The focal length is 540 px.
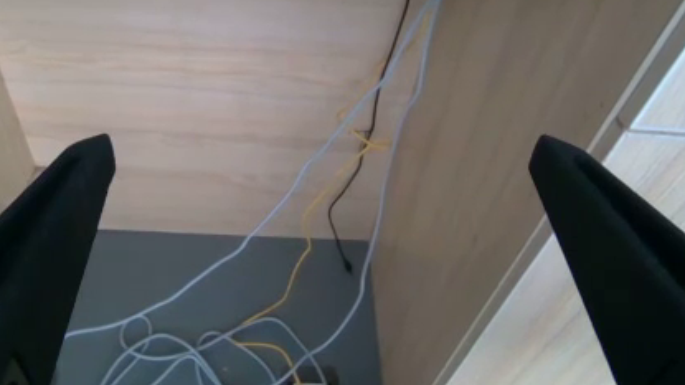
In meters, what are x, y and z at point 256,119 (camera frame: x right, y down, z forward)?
(-0.159, -0.133, 1.023)

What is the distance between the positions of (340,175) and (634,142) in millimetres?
725

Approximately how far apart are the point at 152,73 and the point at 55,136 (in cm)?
26.3

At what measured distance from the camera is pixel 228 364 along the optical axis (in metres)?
1.087

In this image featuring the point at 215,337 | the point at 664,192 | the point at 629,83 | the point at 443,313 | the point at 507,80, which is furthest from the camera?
the point at 215,337

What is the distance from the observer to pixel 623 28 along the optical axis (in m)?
0.449

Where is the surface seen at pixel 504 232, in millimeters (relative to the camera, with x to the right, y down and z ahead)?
(178, 45, 630)

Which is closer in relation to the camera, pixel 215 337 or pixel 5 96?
pixel 5 96

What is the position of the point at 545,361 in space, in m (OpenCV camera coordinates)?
(0.254, 0.213, 0.729)

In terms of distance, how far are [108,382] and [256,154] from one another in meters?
0.524

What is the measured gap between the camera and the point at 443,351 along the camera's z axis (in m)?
0.801

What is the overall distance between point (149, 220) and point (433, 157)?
68.8 centimetres

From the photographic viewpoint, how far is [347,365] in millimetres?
1133

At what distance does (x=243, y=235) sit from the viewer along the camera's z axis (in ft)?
4.168

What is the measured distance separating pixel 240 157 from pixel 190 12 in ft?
1.083

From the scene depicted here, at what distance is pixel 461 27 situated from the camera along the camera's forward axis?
0.774 meters

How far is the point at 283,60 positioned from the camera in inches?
36.55

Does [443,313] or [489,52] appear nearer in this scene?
[489,52]

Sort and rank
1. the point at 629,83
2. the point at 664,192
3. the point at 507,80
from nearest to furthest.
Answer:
the point at 629,83 < the point at 664,192 < the point at 507,80

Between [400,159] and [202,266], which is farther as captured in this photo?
[202,266]

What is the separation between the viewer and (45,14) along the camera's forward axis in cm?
83.3

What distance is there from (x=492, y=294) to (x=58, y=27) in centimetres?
76.6

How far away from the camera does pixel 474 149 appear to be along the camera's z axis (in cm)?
71.8
